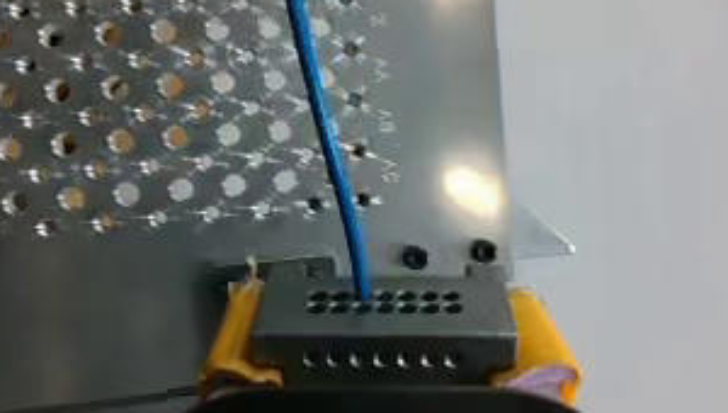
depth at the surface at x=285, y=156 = 288 mm.
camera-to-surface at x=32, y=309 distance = 278 mm.
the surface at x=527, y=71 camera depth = 314 mm.
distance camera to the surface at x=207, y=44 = 281 mm.
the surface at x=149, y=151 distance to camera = 281 mm.
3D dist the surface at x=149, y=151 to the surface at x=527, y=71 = 161 mm.
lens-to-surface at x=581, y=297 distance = 334 mm.
